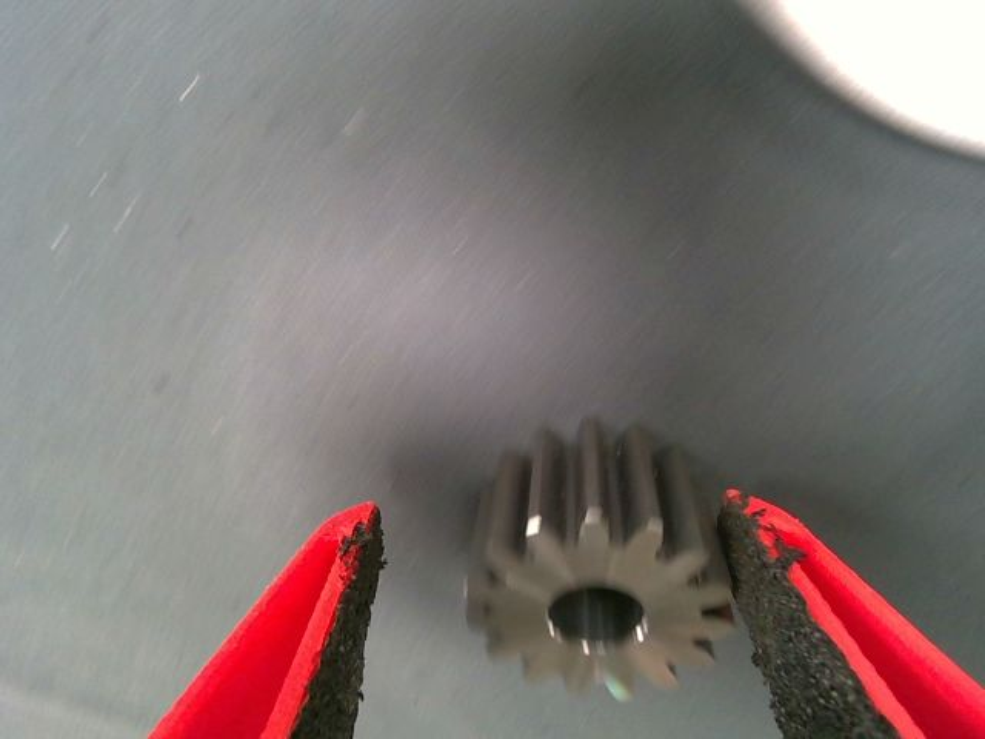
(1) Wider than 2.5 inches? I mean the smaller gear near x=593, y=591. (Y/N)
Solution: N
